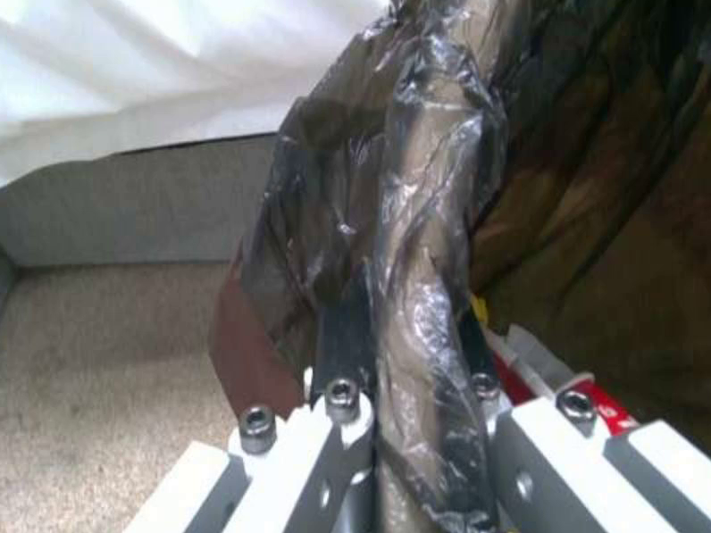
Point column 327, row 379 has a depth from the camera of 101 millimeters.
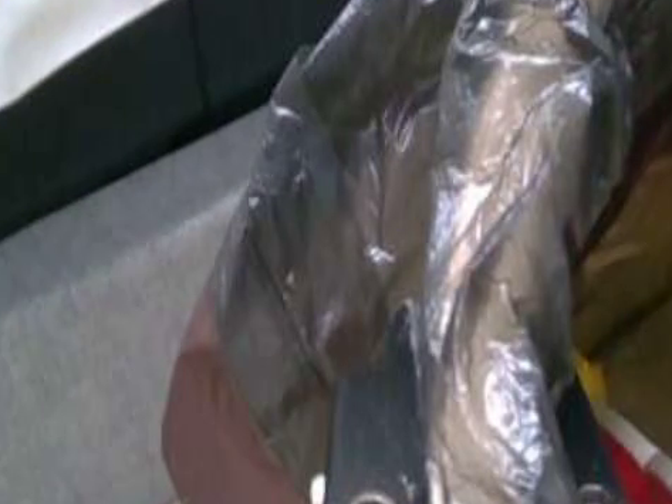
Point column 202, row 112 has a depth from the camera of 374 millimeters.
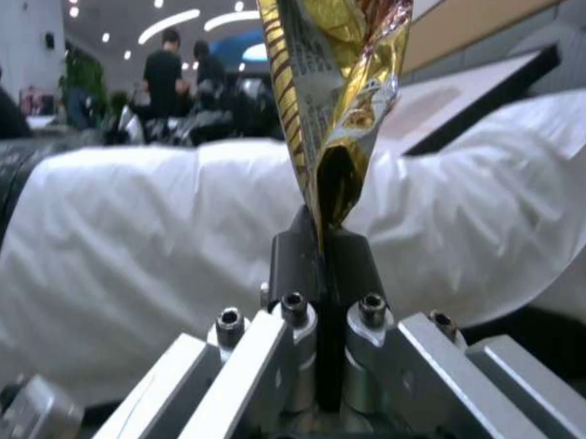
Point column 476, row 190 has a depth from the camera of 480 millimeters.
